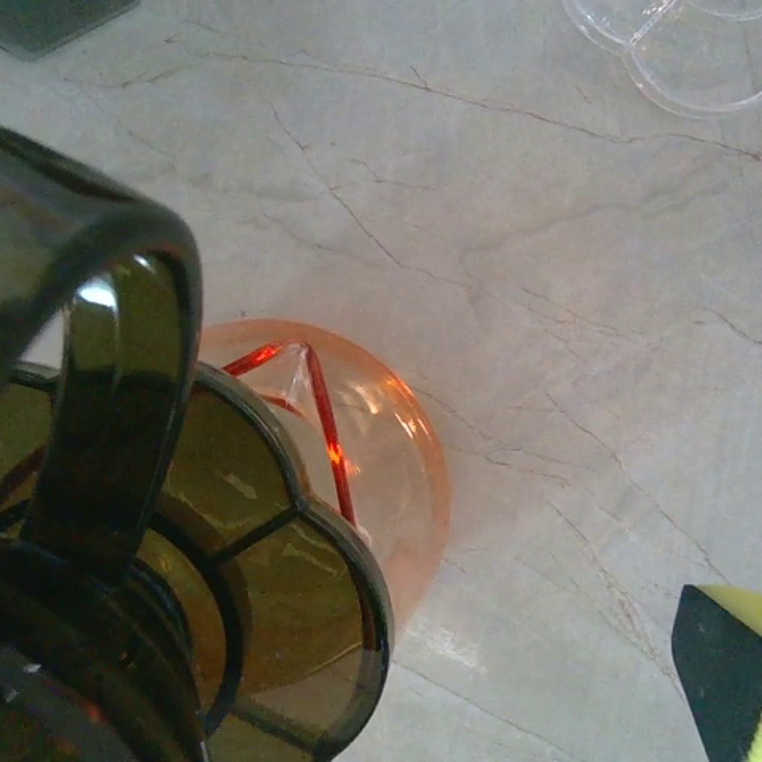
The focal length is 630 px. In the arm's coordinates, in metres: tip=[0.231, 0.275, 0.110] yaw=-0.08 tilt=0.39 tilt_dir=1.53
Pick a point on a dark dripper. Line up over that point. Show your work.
Dark dripper: at (257, 604)
Where the gripper would land: (406, 475)
Gap right in the picture ≈ -0.023 m
Gap up in the picture ≈ 0.000 m
Picture right, in the arm's axes = (cos(yaw), sin(yaw)) = (cos(-0.08), sin(-0.08)) = (0.997, -0.080)
Picture up, in the arm's axes = (-sin(yaw), cos(yaw)) = (0.080, 0.997)
Move = gap right * picture right + gap up * picture up = -0.023 * (0.997, -0.080) + 0.000 * (0.080, 0.997) = (-0.023, 0.002) m
Target = tip + move = (0.231, 0.275) + (-0.023, 0.002) = (0.208, 0.277) m
Distance to move = sqrt((-0.023)^2 + 0.002^2) = 0.023 m
Already lined up (within 0.02 m)? 0.023 >= 0.02, so no
